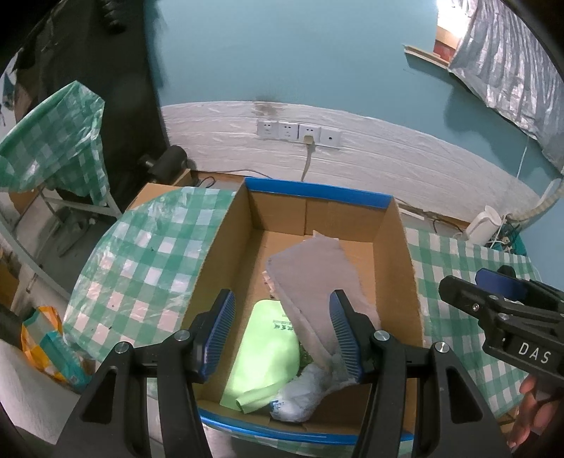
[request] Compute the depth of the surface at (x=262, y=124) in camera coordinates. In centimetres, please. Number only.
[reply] 79.9
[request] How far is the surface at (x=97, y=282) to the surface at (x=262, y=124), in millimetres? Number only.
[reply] 791
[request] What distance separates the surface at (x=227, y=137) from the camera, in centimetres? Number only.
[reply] 88.0
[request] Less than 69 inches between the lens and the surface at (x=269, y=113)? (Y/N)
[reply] Y
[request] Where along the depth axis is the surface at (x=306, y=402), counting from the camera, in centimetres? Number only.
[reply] 17.8
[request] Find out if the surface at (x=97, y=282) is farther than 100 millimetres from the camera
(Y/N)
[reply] Y
